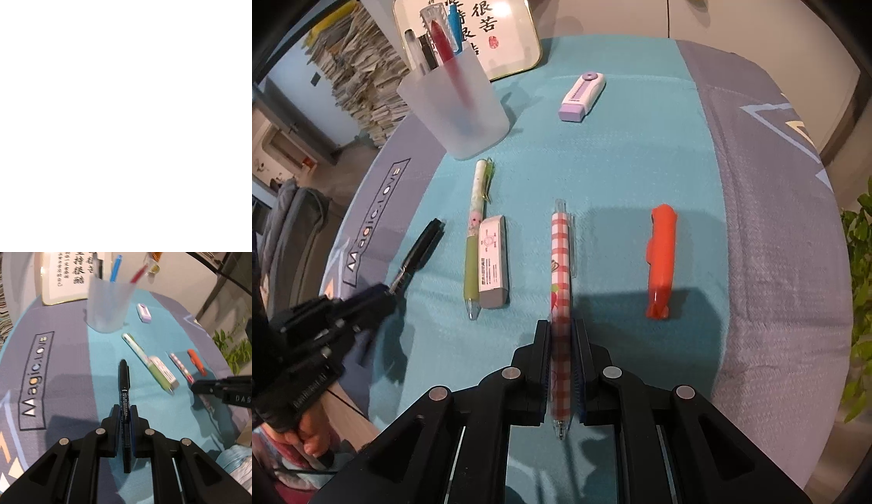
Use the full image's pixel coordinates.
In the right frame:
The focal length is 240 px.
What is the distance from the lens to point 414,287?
0.16 metres

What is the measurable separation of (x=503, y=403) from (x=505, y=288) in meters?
0.08

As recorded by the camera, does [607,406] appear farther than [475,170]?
No

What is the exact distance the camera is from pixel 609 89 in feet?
0.61

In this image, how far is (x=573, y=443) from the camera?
10.4cm

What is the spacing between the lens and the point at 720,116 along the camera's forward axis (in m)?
0.15

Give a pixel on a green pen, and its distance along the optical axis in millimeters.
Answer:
(473,232), 151 millimeters

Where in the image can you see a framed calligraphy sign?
[500, 35]

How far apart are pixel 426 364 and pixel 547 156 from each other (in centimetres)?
17.6

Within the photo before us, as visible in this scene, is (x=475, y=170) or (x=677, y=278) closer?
(x=677, y=278)

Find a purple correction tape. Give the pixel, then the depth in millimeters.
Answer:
[580, 97], 170 millimeters

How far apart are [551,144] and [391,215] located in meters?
0.17

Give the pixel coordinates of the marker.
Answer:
(422,244)

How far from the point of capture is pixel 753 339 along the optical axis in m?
0.10

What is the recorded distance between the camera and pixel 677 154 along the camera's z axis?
0.15 meters

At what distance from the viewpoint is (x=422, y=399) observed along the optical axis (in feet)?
0.20

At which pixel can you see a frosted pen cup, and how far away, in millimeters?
(457, 112), 145 millimeters

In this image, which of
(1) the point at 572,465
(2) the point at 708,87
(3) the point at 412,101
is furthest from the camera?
(2) the point at 708,87

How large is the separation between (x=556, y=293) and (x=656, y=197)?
0.289 feet

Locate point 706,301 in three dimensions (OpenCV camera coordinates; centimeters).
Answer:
(8.1, 2.0, 11.3)

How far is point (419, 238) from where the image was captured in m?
0.16

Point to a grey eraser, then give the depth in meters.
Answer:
(493, 263), 0.140 meters

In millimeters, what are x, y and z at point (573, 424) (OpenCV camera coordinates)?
(8, 86, 107)
